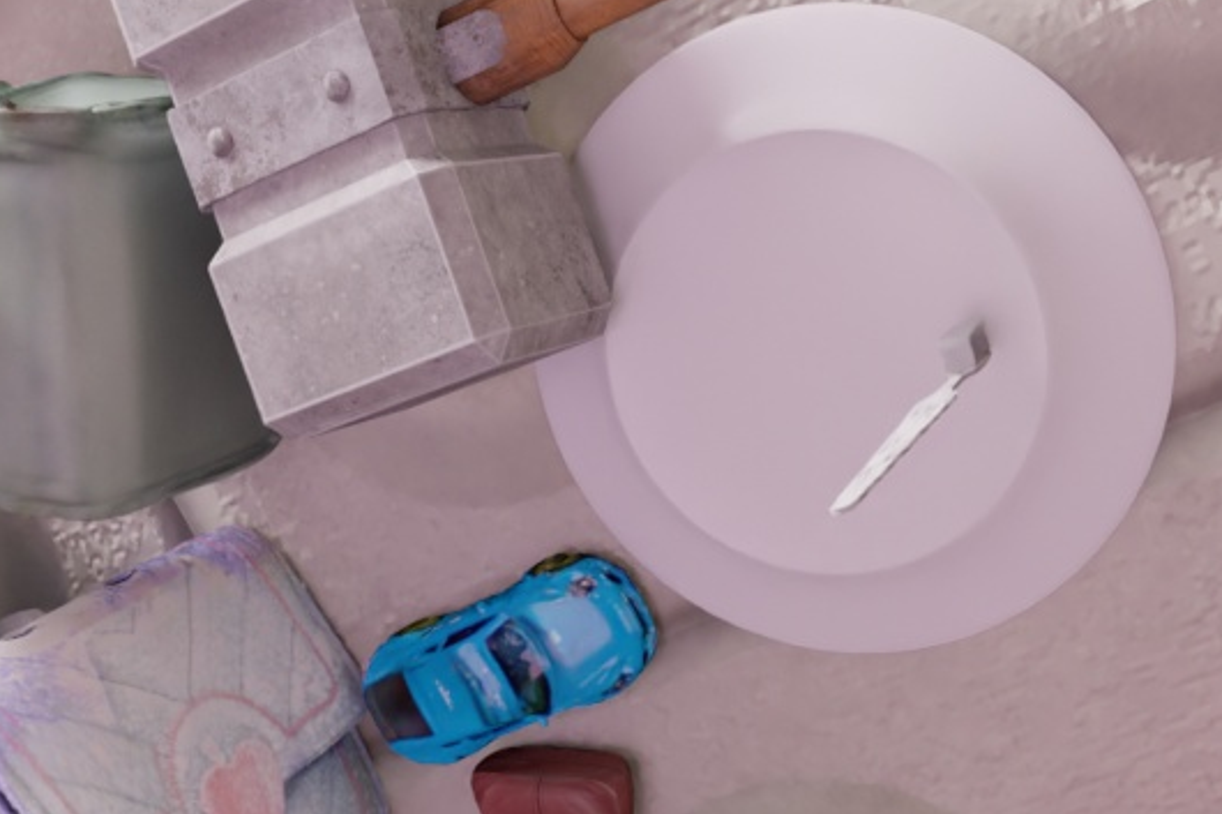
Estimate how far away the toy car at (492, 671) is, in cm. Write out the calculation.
Opposite edges: (377, 725), (645, 595)
True size across the line of sight ~ 9.5 cm
Size in the image = sqrt((645 - 377)**2 + (725 - 595)**2) = 298 px
Focal length ~ 2120 px
Distance from the camera = focal length * true size / size in the image = 2120 * 9.5 / 298 = 67.6 cm
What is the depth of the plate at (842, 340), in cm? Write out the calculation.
Opposite edges: (854, 5), (854, 651)
True size across the line of sight ~ 18.4 cm
Size in the image = 651 - 5 = 646 px
Distance from the camera = focal length * true size / size in the image = 2120 * 18.4 / 646 = 60.4 cm
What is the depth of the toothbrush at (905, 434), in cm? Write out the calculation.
Opposite edges: (986, 327), (831, 513)
True size across the line of sight ~ 5.6 cm
Size in the image = sqrt((986 - 831)**2 + (513 - 327)**2) = 242 px
Distance from the camera = focal length * true size / size in the image = 2120 * 5.6 / 242 = 49.1 cm
